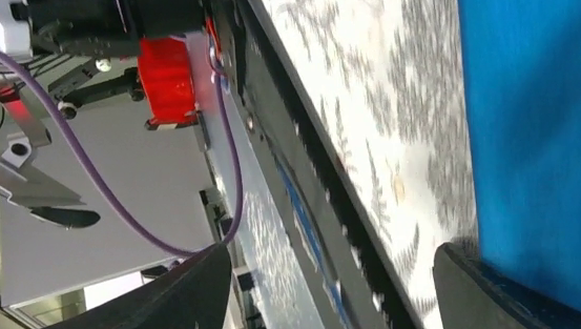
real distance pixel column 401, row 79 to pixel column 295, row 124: 13.5 cm.
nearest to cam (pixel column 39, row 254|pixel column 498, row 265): Pixel column 498, row 265.
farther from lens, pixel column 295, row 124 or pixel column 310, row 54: Pixel column 295, row 124.
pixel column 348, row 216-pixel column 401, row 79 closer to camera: Pixel column 401, row 79.
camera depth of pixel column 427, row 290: 16.5 cm.
